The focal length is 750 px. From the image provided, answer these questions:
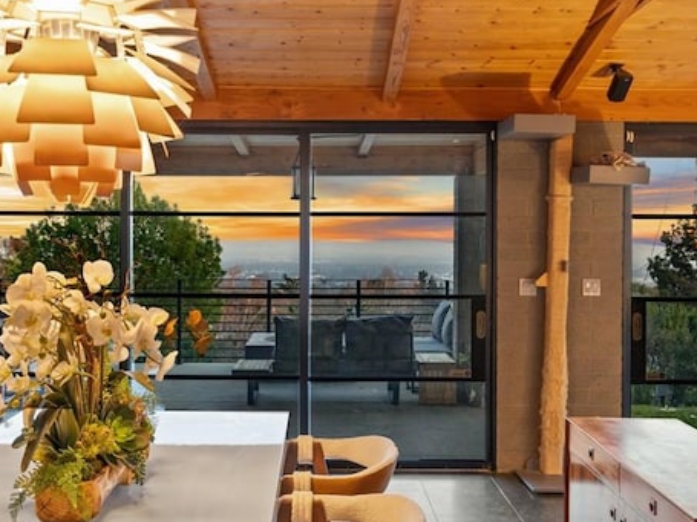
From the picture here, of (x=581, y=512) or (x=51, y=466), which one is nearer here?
(x=51, y=466)

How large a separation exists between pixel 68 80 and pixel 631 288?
464cm

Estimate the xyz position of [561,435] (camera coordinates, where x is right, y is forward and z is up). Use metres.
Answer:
(1.44, 5.16, -1.18)

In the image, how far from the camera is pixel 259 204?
18.1 ft

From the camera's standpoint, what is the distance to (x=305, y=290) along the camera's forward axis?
5476mm

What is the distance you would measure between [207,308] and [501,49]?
2.72 metres

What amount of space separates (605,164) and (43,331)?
4069 millimetres

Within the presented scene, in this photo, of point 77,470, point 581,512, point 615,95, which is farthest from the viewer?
point 615,95

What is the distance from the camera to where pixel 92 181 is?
2.21 meters

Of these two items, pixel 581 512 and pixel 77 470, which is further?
pixel 581 512

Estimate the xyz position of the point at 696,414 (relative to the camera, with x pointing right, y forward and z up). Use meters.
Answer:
(2.54, 5.62, -1.12)

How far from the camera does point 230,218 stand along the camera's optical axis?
551 cm

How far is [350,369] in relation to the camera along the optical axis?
5567 millimetres

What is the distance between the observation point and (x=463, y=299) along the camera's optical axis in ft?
18.2

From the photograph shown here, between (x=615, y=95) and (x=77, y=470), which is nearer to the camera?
(x=77, y=470)

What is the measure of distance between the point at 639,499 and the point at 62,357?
210cm

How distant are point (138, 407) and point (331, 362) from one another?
349 cm

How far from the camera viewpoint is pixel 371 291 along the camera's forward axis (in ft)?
18.2

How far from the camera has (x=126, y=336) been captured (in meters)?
1.98

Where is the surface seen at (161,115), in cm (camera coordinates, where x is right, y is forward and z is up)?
(-49, 198, 39)

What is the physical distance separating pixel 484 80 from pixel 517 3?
0.85m

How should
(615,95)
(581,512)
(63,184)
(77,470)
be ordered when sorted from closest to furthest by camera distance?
(77,470) → (63,184) → (581,512) → (615,95)

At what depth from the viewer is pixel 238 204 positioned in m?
5.52
